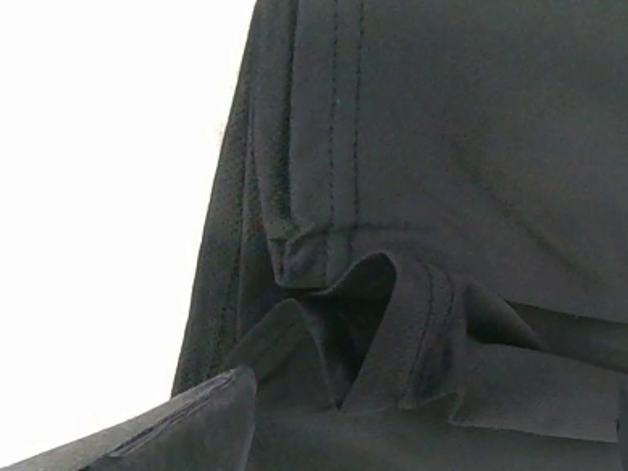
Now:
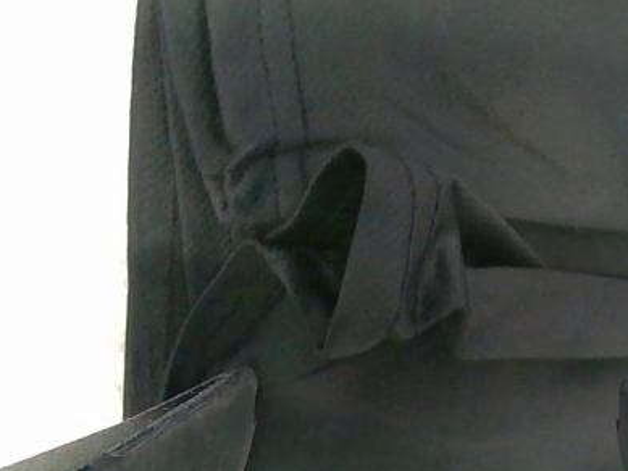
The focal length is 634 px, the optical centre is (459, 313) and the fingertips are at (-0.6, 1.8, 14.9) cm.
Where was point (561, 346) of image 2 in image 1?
[547, 423]
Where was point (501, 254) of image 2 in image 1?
[505, 334]
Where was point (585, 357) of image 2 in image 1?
[566, 435]
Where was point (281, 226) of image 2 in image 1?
[323, 291]
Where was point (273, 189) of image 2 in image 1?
[322, 261]
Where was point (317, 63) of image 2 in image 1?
[373, 163]
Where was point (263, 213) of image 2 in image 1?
[311, 281]
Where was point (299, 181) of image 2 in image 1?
[345, 256]
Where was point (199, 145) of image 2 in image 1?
[267, 214]
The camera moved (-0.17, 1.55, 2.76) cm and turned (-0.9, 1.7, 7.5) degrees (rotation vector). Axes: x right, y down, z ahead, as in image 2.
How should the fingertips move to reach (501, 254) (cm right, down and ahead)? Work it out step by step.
Same point in image 1: (505, 334)
Lens distortion: small
Without the rotation = (505, 334) rotated by (0.9, -1.7, -7.5) degrees = (488, 319)
Disparity in y = 319 − 254 = 65 px
Pixels from centre = 319 − 313 = 6 px
Depth = (focal length × move down − pixels from centre × move ahead) ÷ disparity = (634 × 1.55 − 6 × 2.76) ÷ 65 = (982.7 − 16.56) ÷ 65 = 966.14 ÷ 65 = 14.9 cm
Right of the camera = (x − centre x) × depth ÷ focal length = (501 − 459) × 14.9 ÷ 634 = 1.0 cm
Down from the camera = (y − centre y) × depth ÷ focal length = (254 − 313) × 14.9 ÷ 634 = -1.4 cm
From the fingertips = (right, down, depth) − fingertips = (1.0, -1.4, 14.9) − (-0.6, 1.8, 14.9) = (1.6, -3.2, 0.0) cm
Between the fingers? no
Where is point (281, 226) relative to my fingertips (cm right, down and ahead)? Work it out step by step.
Same point in image 1: (323, 291)
Lens distortion: small
Without the rotation = (323, 291) rotated by (0.9, -1.7, -7.5) degrees = (301, 300)
Disparity in y = 300 − 226 = 74 px
Pixels from centre = 300 − 313 = -13 px
Depth = (focal length × move down − pixels from centre × move ahead) ÷ disparity = (634 × 1.55 − (-13) × 2.76) ÷ 74 = (982.7 − (-35.88)) ÷ 74 = 1018.58 ÷ 74 = 13.8 cm
Right of the camera = (x − centre x) × depth ÷ focal length = (281 − 459) × 13.8 ÷ 634 = -3.9 cm
Down from the camera = (y − centre y) × depth ÷ focal length = (226 − 313) × 13.8 ÷ 634 = -1.9 cm
From the fingertips = (right, down, depth) − fingertips = (-3.9, -1.9, 13.8) − (-0.6, 1.8, 14.9) = (-3.3, -3.7, -1.1) cm
Between the fingers? no
